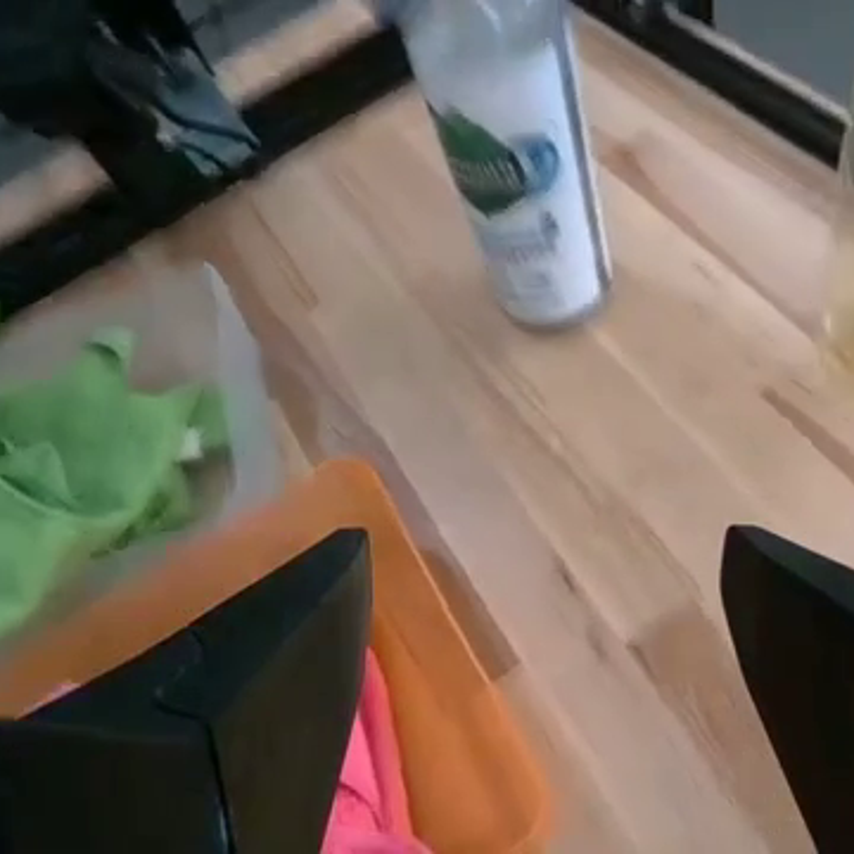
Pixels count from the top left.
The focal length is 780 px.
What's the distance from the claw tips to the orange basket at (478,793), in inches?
approximately 10.5in
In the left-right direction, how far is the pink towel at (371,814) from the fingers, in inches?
2.2in left
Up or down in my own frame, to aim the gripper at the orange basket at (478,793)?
down
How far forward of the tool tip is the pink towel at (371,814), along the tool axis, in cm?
approximately 14.1cm
